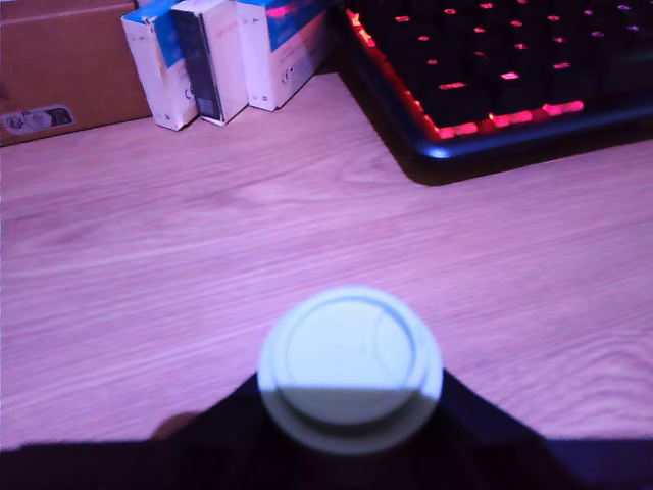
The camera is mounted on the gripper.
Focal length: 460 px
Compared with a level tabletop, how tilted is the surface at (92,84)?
approx. 88°
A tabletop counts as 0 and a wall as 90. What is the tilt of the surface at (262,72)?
approx. 88°
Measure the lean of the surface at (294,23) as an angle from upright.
approx. 1°
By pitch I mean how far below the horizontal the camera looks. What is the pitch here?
approx. 45°
